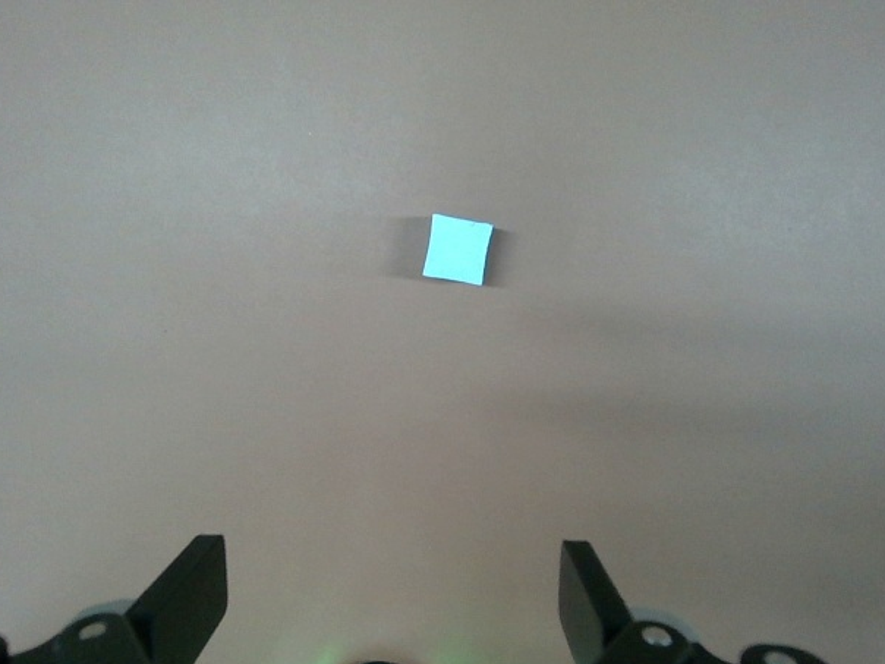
Input: Determine the lateral and vertical displacement of the end effector required to align it with the blue block in the gripper's frame. (in cm)
Output: 3.8 cm right and 13.9 cm up
Input: Is the blue block beyond where the jaws end up after a 20 cm advance along their pointing direction?
Output: yes
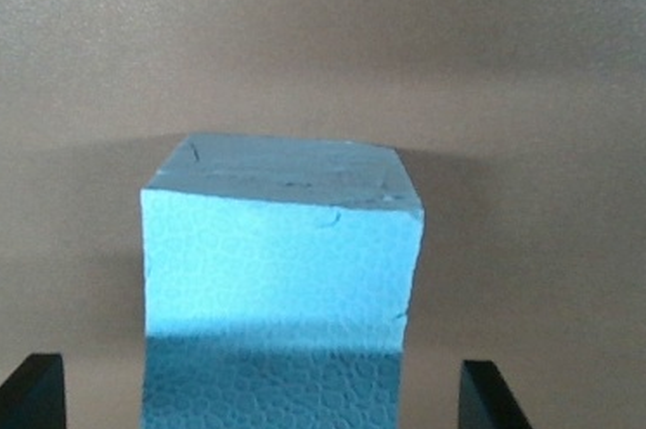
Input: Determine the lateral and vertical displacement of the end effector required to align it with the blue block in the gripper's frame. (in cm)
Output: 0.6 cm right and 4.6 cm up
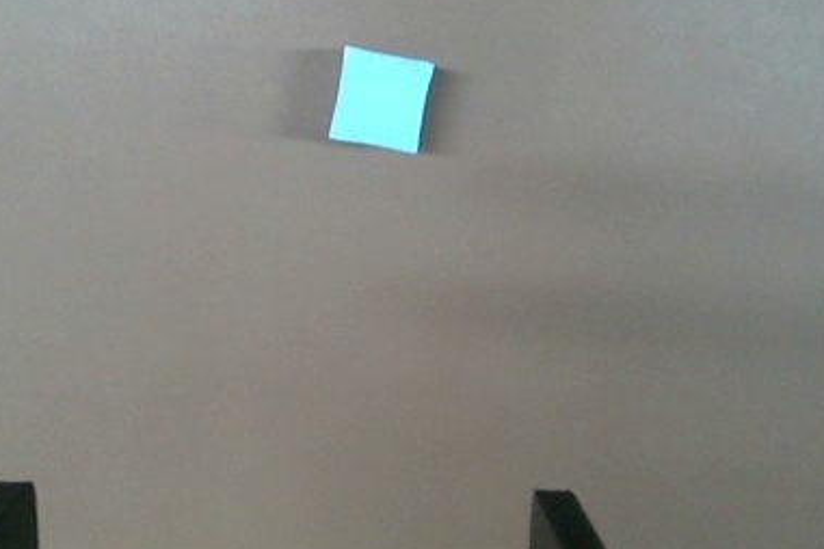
Input: Determine the lateral and vertical displacement of the end effector required to align it with the blue block in the gripper's frame. (in cm)
Output: 3.8 cm right and 10.5 cm up
